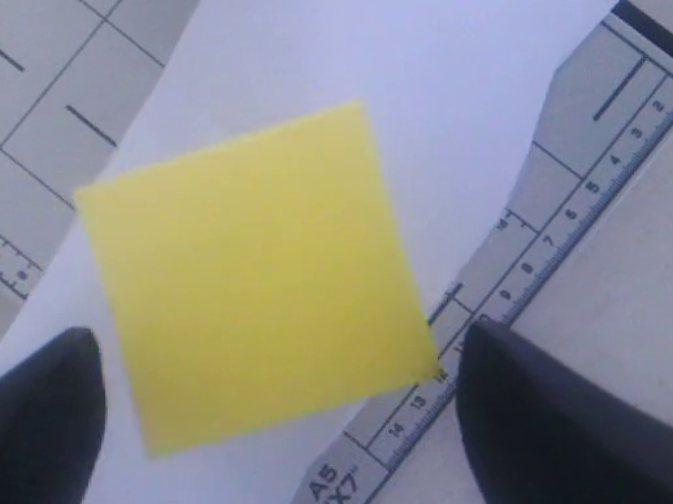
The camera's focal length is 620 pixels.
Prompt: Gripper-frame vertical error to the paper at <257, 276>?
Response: 0.021 m up

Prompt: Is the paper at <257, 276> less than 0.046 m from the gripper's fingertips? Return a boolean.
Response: True

